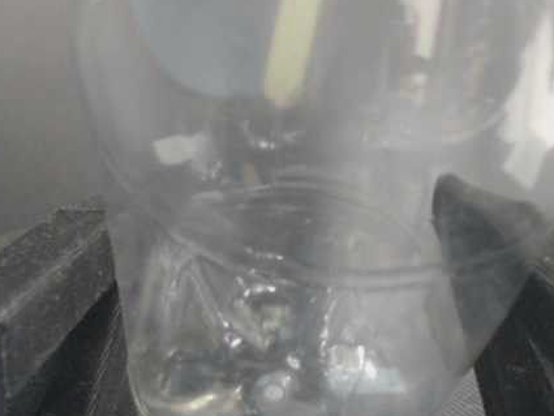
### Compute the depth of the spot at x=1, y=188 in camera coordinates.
0.17 meters

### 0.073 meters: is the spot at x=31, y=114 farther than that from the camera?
yes

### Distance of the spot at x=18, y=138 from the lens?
0.18 meters

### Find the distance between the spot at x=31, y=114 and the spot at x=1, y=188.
0.02 meters

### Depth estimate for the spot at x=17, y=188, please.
0.17 meters

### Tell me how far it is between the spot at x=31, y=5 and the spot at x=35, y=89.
0.02 meters

